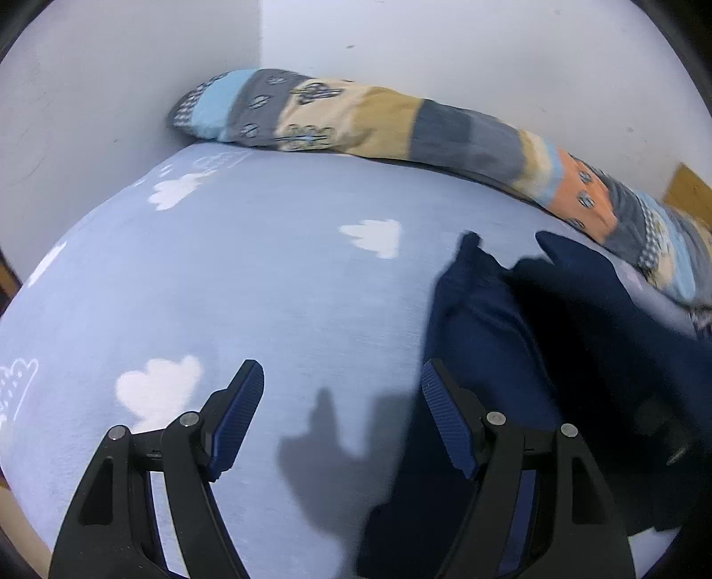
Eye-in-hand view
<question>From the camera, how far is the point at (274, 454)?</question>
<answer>Approximately 0.149 metres.</answer>
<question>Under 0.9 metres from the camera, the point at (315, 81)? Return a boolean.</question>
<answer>true</answer>
